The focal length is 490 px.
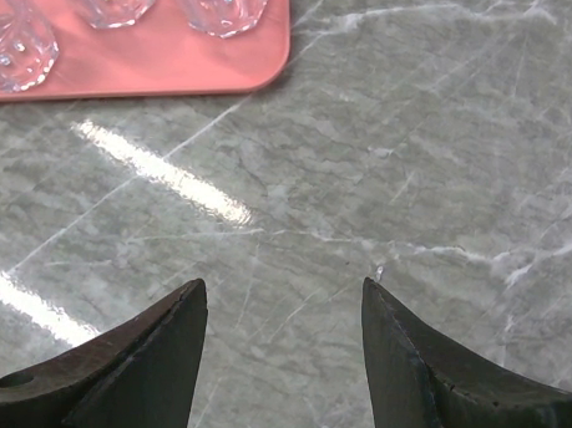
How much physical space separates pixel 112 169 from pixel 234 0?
15.4 cm

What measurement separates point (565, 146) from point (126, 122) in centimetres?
31.0

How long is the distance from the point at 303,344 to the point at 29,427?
0.273 m

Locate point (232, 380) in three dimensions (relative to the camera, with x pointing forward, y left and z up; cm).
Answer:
(31.5, 3.5, -10.8)

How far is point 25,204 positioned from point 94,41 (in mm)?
130

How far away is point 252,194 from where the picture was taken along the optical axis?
1.117 ft

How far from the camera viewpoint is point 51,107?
1.190 ft

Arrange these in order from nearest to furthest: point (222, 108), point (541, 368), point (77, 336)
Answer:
point (541, 368) → point (77, 336) → point (222, 108)

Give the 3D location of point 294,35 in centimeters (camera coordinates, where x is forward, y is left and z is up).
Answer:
(36.4, -0.7, 13.1)

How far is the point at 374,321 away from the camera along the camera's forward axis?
120 millimetres

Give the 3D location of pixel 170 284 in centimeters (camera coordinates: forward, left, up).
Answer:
(33.0, 7.8, -4.8)

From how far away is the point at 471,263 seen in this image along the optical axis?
323 millimetres

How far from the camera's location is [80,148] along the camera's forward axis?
1.164ft

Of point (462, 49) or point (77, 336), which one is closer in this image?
point (77, 336)

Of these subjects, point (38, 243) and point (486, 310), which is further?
point (38, 243)

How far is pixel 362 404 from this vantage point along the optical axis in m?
0.307

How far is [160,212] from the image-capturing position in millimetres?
341

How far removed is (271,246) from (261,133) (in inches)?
3.20

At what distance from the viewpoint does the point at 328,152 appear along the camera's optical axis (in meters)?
0.344

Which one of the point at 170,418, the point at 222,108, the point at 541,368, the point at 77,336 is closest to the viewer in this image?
the point at 170,418

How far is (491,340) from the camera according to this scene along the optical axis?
31.1 centimetres

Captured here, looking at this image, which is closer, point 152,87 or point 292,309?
point 292,309

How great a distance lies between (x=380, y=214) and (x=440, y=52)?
0.129 m
